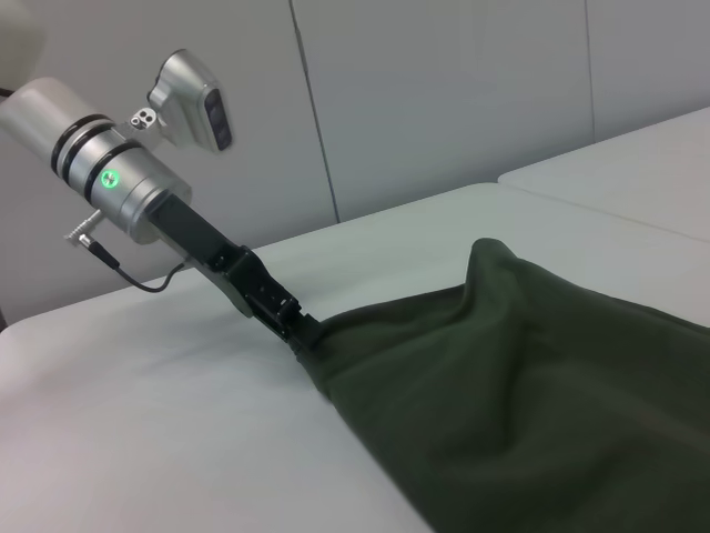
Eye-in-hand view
**What depth would a depth sensor at the camera report for the point at (371,225), in m? Leave out the unit.**
0.780

**Tell me how far it is between the point at (547,373) and the point at (330,42). [m] Leave out the unit.**
0.514

**Could you tell me how far apart the point at (482,53) and the point at (648,164) really are, in m? Leave out the unit.**
0.243

**Depth reading at the point at (547,373), in m? Leave out the unit.**
0.415

**Which one is closer up, the point at (330,42) or the point at (559,350)?**
point at (559,350)

**Checking: how far is the point at (113,380) from my camera right now, in m? Leave out the unit.**
0.538

**What is the distance between the camera and the point at (482,53), in m? Leave out the unit.**
0.849

**How far is the point at (648,164) from where the picture was taken, in m? Leave out the unit.**
0.781

